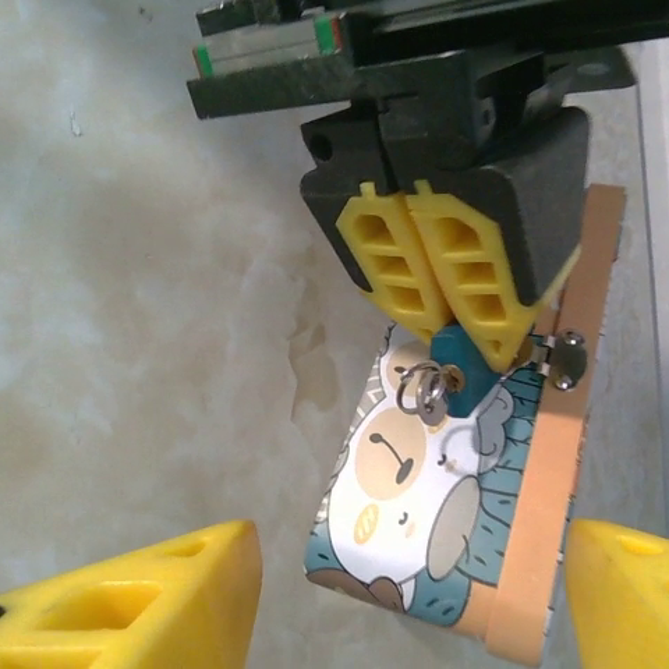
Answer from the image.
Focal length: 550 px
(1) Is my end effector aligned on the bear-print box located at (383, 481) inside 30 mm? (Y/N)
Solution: N
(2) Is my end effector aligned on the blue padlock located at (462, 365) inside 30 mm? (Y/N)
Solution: Y
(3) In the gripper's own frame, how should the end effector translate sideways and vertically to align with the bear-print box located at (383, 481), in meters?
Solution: left 0.008 m, down 0.039 m
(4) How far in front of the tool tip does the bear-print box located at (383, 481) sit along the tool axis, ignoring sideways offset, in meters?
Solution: around 0.064 m
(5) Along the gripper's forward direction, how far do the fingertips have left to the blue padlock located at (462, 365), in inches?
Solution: around 2.4 in
